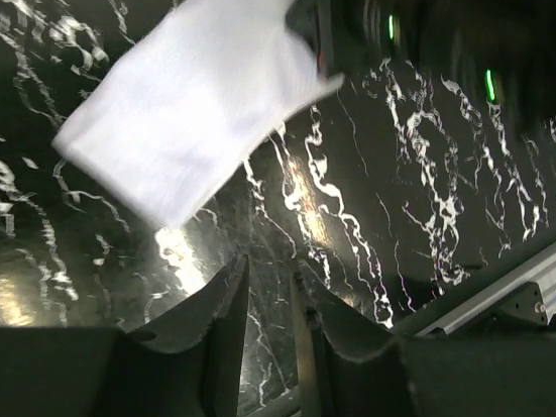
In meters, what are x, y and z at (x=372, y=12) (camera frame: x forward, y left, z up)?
(0.205, -0.049, 0.101)

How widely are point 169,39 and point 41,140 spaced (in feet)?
0.44

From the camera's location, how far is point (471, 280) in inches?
19.64

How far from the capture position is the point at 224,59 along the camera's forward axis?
0.30 metres

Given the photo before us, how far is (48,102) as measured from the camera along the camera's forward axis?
31.8 cm

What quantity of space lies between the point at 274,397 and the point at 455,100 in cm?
40.8

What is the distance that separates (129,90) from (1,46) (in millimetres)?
114

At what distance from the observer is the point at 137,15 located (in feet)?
1.14

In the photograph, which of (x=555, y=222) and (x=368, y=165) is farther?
(x=555, y=222)

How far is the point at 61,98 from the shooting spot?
1.054 ft

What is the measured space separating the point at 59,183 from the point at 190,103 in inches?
5.08

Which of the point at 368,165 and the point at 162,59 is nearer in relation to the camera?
the point at 162,59

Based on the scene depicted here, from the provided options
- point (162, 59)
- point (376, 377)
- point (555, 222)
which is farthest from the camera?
point (555, 222)

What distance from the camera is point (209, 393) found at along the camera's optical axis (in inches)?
3.05

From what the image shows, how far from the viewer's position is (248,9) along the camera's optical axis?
11.86 inches

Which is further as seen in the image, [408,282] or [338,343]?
[408,282]

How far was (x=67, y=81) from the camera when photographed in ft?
1.06

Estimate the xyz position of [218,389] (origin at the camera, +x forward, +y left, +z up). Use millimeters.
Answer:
(90, 14, -42)

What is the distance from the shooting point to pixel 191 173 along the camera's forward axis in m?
0.31

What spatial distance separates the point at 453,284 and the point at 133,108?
0.41m

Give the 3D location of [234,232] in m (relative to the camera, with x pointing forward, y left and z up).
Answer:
(0.377, 0.042, -0.023)

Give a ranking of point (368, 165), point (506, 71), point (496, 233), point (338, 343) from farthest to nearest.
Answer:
1. point (496, 233)
2. point (368, 165)
3. point (506, 71)
4. point (338, 343)

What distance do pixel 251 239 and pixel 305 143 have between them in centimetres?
11.4
